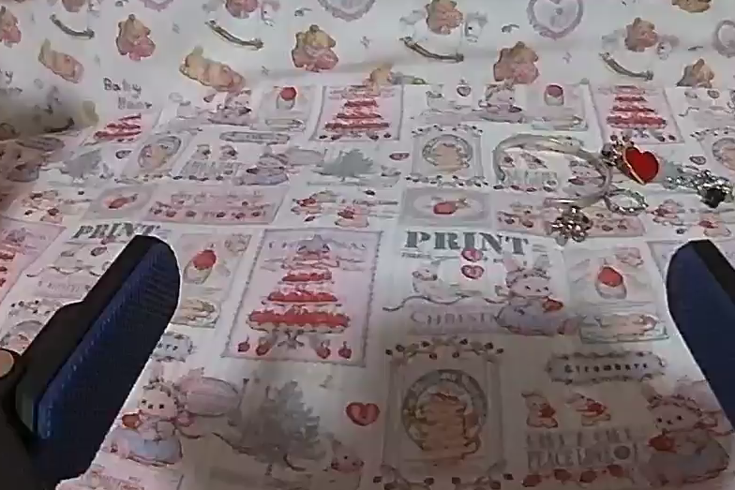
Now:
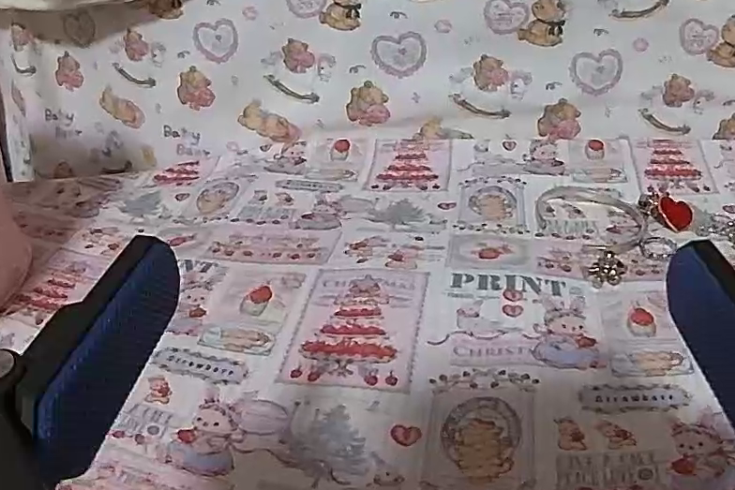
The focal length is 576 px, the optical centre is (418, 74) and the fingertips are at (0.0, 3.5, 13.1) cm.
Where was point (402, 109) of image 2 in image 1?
[351, 53]
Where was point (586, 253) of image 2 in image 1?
[549, 207]
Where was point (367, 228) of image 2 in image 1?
[316, 182]
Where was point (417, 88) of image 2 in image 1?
[366, 31]
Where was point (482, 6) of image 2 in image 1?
out of view
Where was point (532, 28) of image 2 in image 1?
out of view
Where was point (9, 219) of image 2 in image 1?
out of view
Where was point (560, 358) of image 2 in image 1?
[525, 324]
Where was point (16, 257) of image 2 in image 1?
out of view
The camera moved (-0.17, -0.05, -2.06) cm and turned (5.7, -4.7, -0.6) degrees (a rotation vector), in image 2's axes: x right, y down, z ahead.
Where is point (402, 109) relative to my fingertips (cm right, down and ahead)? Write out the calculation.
In image 1: (351, 53)
Lens distortion: small
Without the rotation = (351, 53) rotated by (-5.7, 4.7, 0.6) degrees = (398, 110)
Disparity in x = 398 - 402 = -4 px, too small to triangulate
Estimated depth ≈ 40.0 cm
Right of the camera = (x - centre x) · depth / focal length = (402 - 418) · 40.0 / 576 = -1.1 cm
Down from the camera = (y - centre y) · depth / focal length = (109 - 74) · 40.0 / 576 = 2.4 cm
From the fingertips = (right, down, depth) - fingertips = (-1.1, 2.4, 40.0) - (0.0, 3.5, 13.1) = (-1.1, -1.1, 26.9) cm
If I closed now, would that point be between the fingertips? no
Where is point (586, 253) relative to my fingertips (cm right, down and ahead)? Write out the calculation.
In image 1: (549, 207)
Lens distortion: too large to triangulate
Estimated depth ≈ 28.2 cm
Right of the camera ≈ 8.8 cm
Down from the camera ≈ 9.3 cm
From the fingertips = (right, down, depth) - fingertips = (8.8, 9.3, 28.2) - (0.0, 3.5, 13.1) = (8.8, 5.8, 15.1) cm
If I closed now, would that point be between the fingertips? no
